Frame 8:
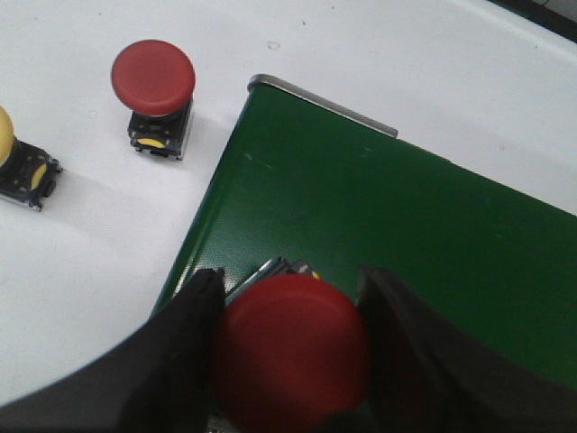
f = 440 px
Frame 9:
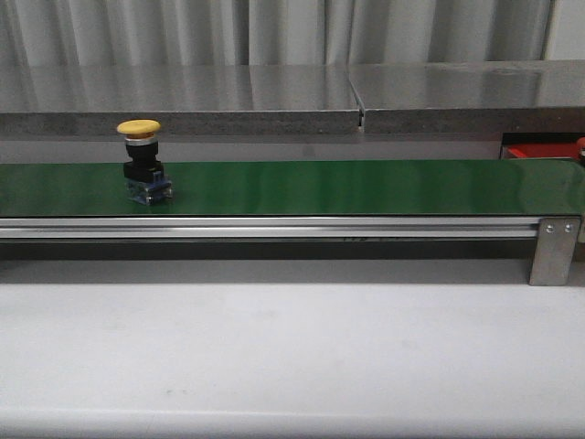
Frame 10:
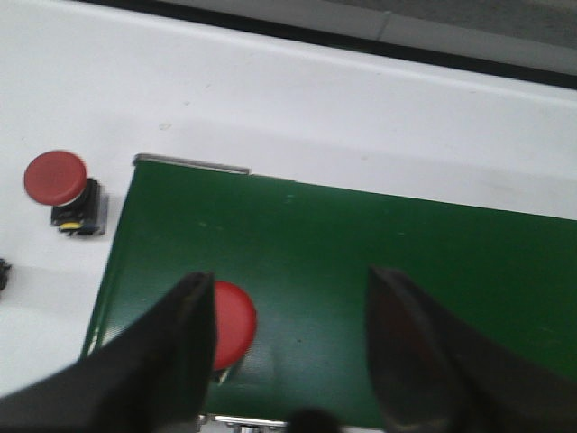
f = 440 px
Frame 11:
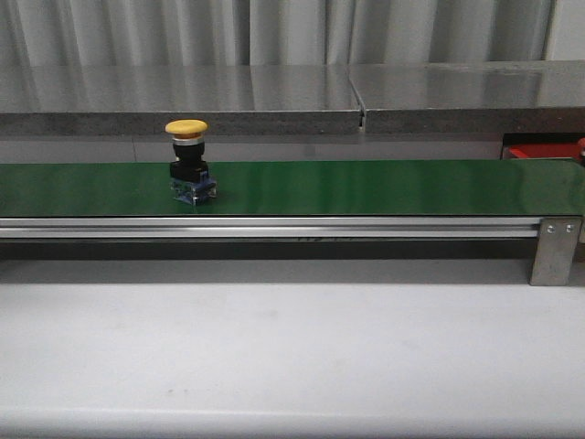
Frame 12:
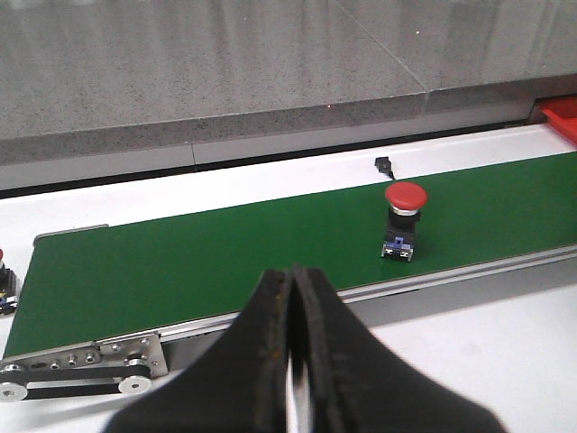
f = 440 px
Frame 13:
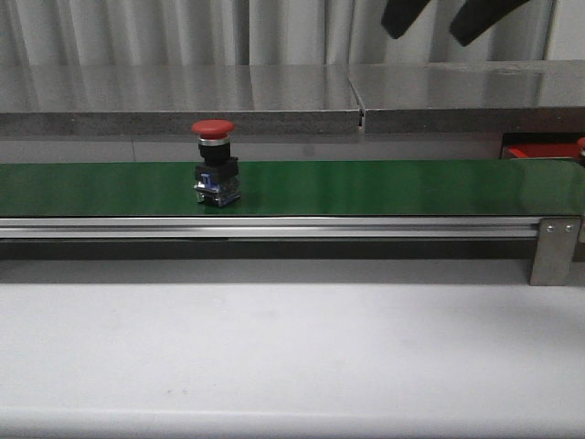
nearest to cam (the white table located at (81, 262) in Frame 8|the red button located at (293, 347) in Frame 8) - the red button
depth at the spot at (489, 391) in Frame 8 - 6.7 centimeters
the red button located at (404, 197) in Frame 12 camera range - 41.7 centimeters
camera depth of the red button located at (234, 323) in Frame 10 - 21.8 centimeters
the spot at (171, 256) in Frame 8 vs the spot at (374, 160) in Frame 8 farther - the spot at (171, 256) in Frame 8
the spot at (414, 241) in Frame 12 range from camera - 43.7 centimeters
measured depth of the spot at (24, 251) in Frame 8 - 25.2 centimeters
